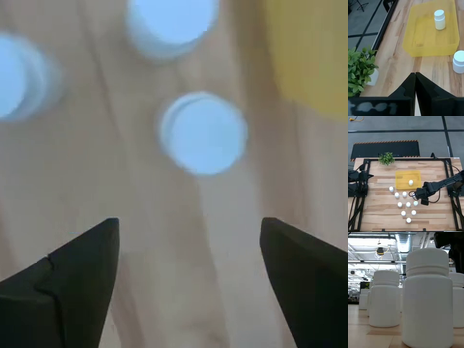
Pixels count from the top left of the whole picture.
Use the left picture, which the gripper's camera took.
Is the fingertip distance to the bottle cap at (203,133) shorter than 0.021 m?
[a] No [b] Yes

a

